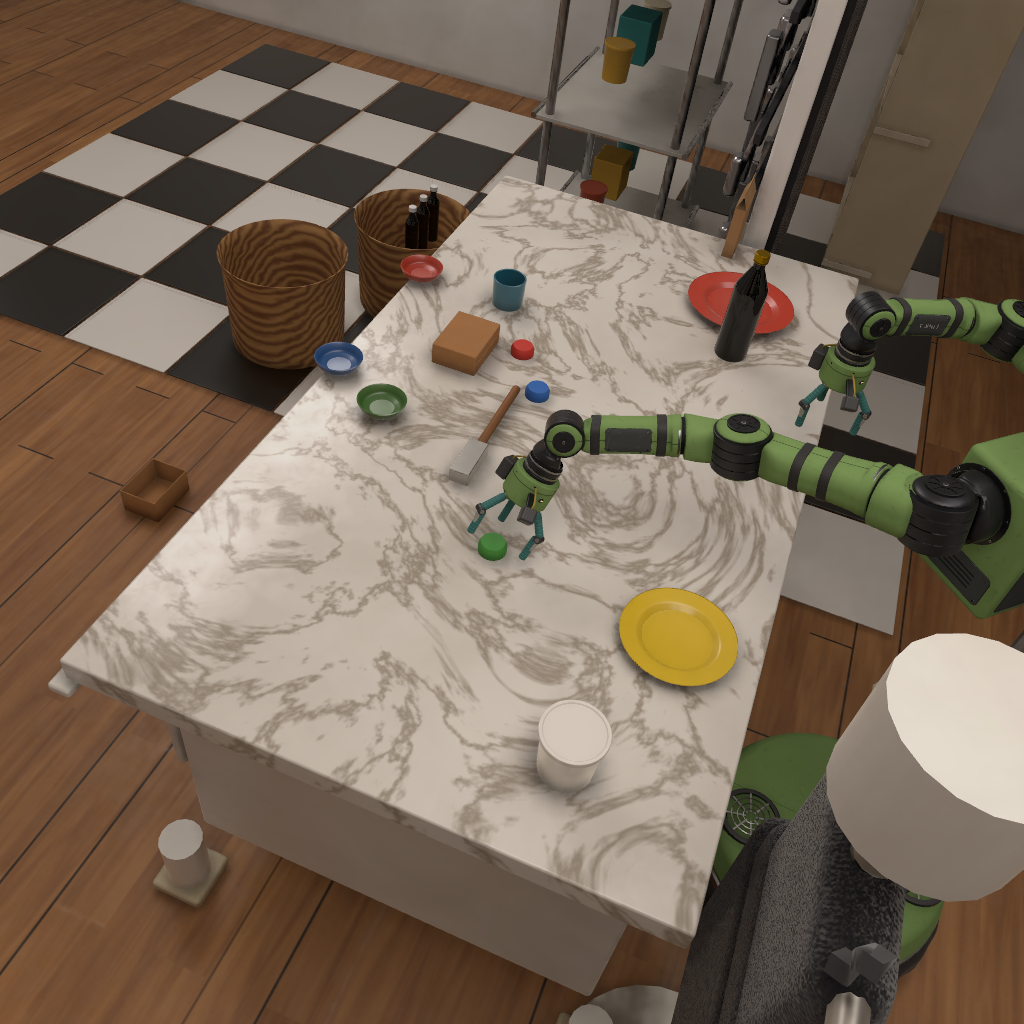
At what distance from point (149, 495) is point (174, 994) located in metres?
1.462

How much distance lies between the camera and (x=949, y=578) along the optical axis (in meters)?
1.452

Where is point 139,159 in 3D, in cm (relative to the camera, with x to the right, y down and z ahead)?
(-167.9, -158.9, 427.8)

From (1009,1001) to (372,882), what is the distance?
1461 millimetres

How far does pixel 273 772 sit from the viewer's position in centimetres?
172.2

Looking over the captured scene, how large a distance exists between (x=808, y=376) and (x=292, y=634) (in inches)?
51.28

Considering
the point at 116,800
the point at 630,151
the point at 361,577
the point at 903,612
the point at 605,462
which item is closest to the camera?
the point at 361,577

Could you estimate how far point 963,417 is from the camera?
11.917 feet

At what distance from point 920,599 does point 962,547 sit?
5.710 ft

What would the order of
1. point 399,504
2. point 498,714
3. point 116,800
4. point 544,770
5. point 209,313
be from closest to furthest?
point 544,770, point 498,714, point 399,504, point 116,800, point 209,313

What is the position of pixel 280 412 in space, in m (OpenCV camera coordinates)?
(-0.783, -0.336, 3.208)

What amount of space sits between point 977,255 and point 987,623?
94.19 inches

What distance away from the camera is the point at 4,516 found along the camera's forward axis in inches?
109.38

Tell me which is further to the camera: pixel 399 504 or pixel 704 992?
pixel 399 504

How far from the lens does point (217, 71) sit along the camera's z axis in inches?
197.04

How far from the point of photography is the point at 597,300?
226.5 centimetres

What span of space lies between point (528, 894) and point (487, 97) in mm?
4584

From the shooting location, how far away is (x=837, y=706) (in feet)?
8.650

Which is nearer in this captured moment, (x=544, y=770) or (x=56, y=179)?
(x=544, y=770)

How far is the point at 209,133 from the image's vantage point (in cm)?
452.1

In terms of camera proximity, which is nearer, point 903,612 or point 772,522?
point 772,522

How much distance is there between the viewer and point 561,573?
165.7 cm

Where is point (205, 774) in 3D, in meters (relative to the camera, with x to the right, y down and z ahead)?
(-0.597, 0.511, 1.847)
